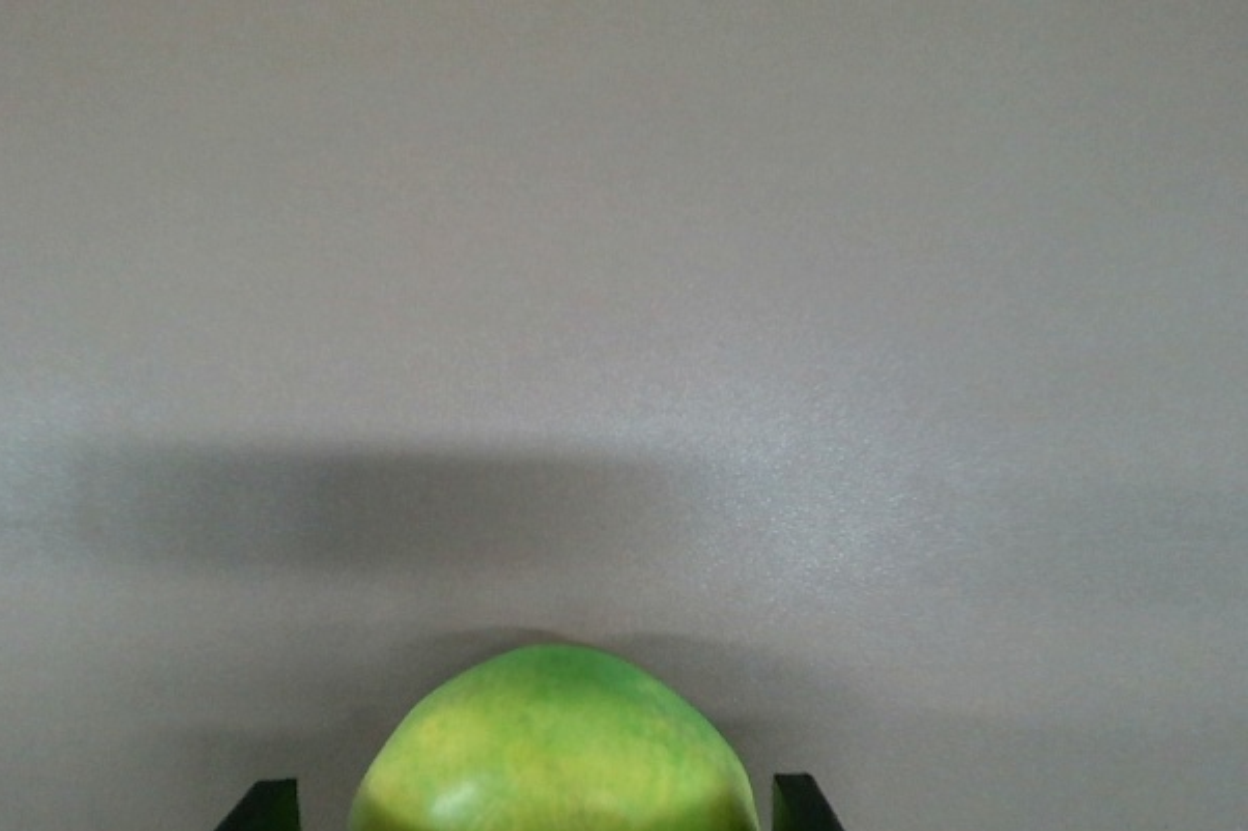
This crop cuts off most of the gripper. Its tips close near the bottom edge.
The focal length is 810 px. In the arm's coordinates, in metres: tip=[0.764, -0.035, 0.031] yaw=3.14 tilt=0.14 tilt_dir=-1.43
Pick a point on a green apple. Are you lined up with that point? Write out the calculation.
Green apple: pixel (554, 829)
Where the gripper would land: (536, 792)
Gap right in the picture ≈ 0.006 m
Gap up in the picture ≈ 0.005 m, after correcting for the viewing angle (in raw pixels, the point is below the landing spot)
Picture right, in the arm's axes = (cos(yaw), sin(yaw)) = (cos(3.14), sin(3.14)) = (-1.000, 0.002)
Picture up, in the arm's axes = (-sin(yaw), cos(yaw)) = (-0.002, -1.000)
Move = gap right × picture right + gap up × picture up = 0.006 × (-1.000, 0.002) + 0.005 × (-0.002, -1.000) = (-0.006, -0.005) m
Target = tip + move = (0.764, -0.035) + (-0.006, -0.005) = (0.758, -0.040) m
Length of the move = √((-0.006)² + (-0.005)²) = 0.008 m
Lined up (within 0.02 m)? 0.008 < 0.02, so yes
